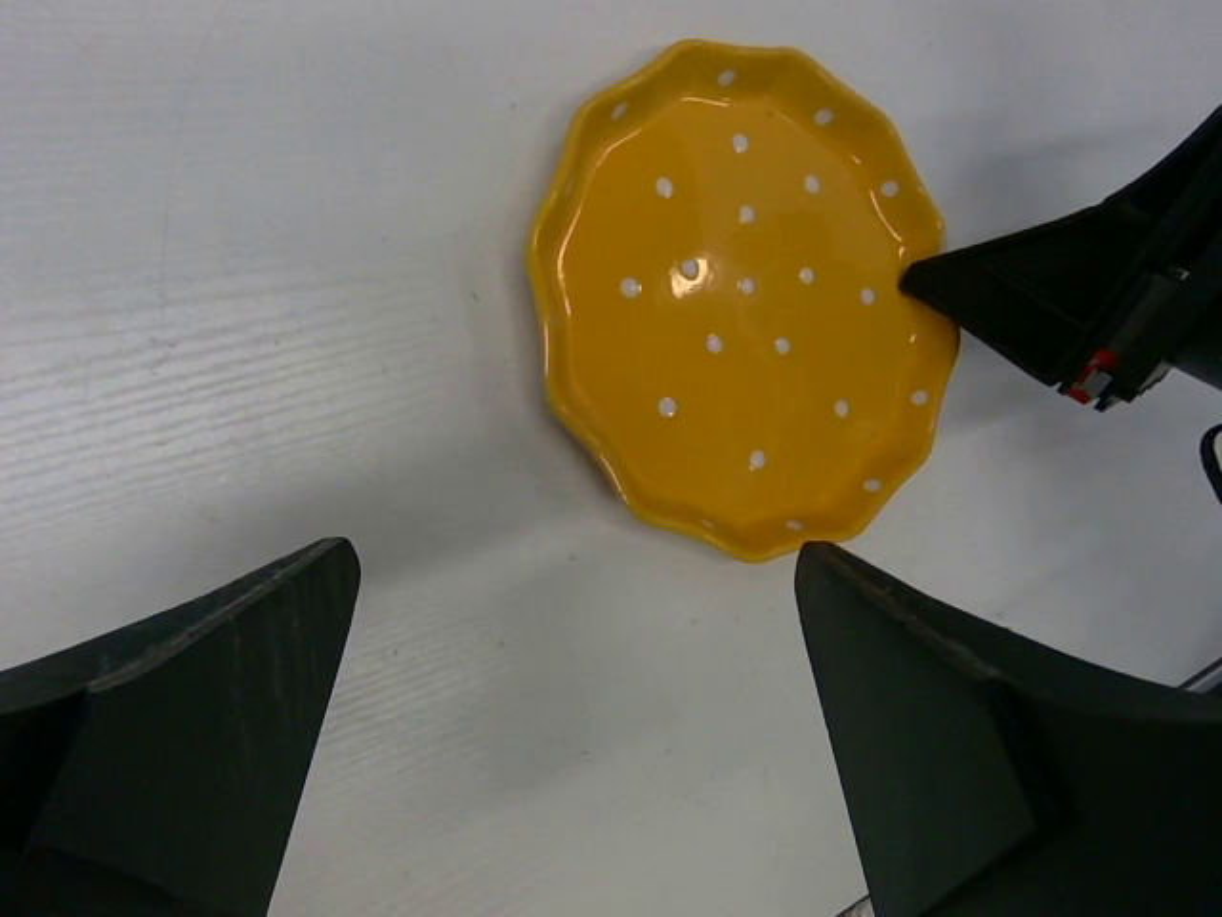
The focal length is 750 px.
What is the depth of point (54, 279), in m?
0.207
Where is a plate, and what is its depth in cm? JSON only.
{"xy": [739, 358], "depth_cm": 29.4}
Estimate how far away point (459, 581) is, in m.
0.255
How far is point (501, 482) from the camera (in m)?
0.261
